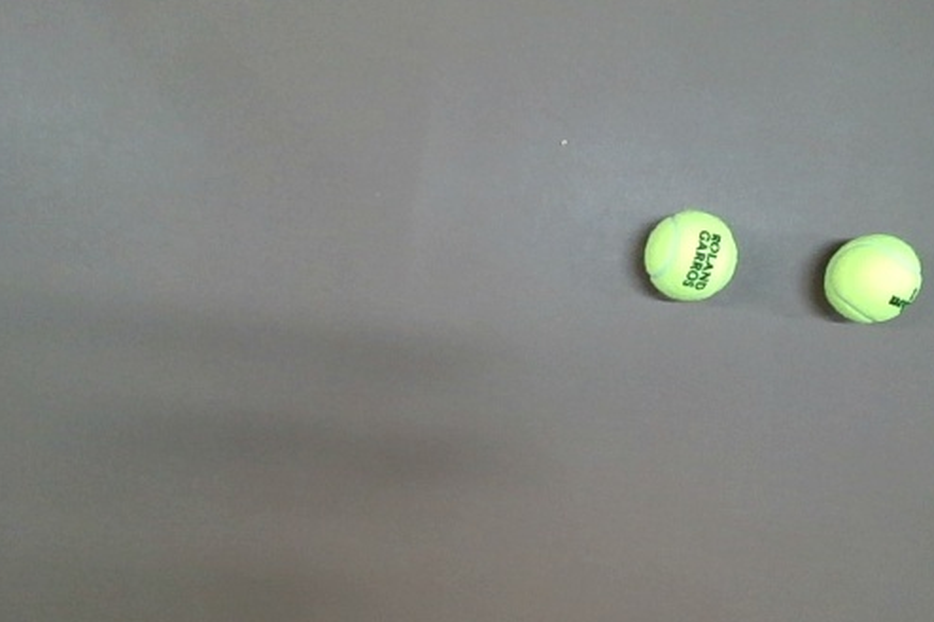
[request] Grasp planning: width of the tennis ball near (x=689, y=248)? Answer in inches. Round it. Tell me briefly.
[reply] The width of the tennis ball near (x=689, y=248) is 3 inches.
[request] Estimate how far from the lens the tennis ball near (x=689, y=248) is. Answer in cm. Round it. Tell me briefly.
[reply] The distance from the camera to the tennis ball near (x=689, y=248) is 54 centimeters.
